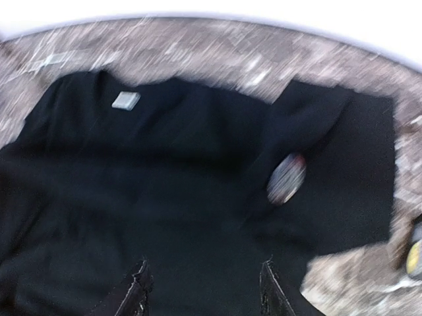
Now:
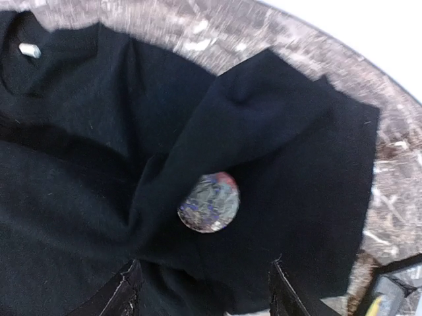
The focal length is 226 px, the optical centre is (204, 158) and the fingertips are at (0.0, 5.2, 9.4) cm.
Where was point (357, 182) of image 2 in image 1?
[383, 159]
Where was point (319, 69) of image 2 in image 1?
[342, 78]
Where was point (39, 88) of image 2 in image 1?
[148, 128]
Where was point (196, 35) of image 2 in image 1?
[249, 73]
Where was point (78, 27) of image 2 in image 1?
[156, 81]
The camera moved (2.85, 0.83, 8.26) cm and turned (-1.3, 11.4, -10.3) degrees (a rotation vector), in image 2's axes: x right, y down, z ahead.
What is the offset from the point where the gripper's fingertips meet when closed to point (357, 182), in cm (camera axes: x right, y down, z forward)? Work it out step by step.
Same point in image 1: (383, 159)
Lens distortion: too large to triangulate
Depth by eye ≈ 17.2 cm
Right of the camera ≈ 13.9 cm
Down from the camera ≈ 2.2 cm
From the fingertips = (right, down, depth) - fingertips = (13.9, 2.2, 17.2) - (0.0, 5.2, 9.4) = (13.9, -3.0, 7.8) cm
Between the fingers? no
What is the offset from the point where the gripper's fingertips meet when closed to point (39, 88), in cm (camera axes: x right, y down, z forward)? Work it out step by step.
Same point in image 1: (148, 128)
Lens distortion: too large to triangulate
Depth by eye ≈ 14.5 cm
Right of the camera ≈ -13.6 cm
Down from the camera ≈ -5.8 cm
From the fingertips = (right, down, depth) - fingertips = (-13.6, -5.8, 14.5) - (0.0, 5.2, 9.4) = (-13.6, -11.0, 5.1) cm
Between the fingers? no
